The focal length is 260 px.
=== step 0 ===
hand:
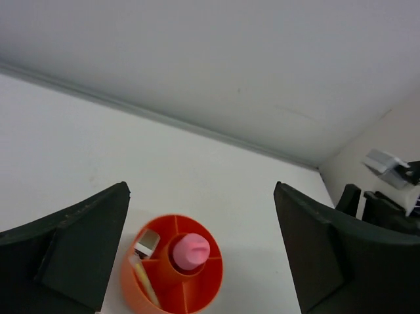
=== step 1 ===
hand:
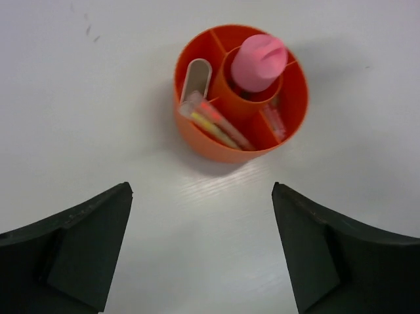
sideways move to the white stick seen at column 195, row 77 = left: 1.1 cm
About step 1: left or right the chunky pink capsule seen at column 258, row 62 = right
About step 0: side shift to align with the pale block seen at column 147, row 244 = left: 9.0 cm
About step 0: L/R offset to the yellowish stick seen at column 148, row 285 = left: 8.3 cm
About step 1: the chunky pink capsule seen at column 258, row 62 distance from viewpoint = 22.3 cm
